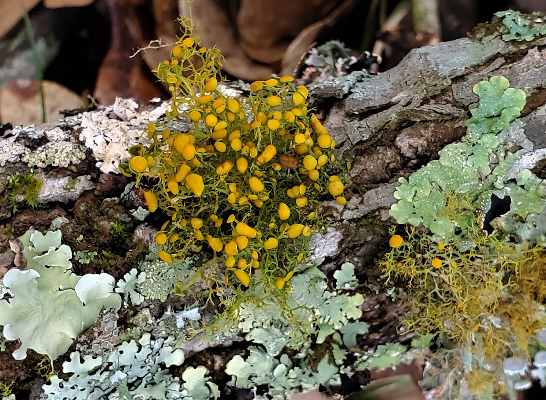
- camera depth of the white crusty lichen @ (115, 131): 10.3 cm
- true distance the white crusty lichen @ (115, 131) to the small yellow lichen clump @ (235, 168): 2.3 cm
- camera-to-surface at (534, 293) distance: 9.9 cm
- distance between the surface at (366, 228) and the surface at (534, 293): 2.6 cm
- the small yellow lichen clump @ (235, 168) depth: 9.2 cm
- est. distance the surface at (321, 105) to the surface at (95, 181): 3.6 cm
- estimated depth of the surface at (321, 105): 10.6 cm
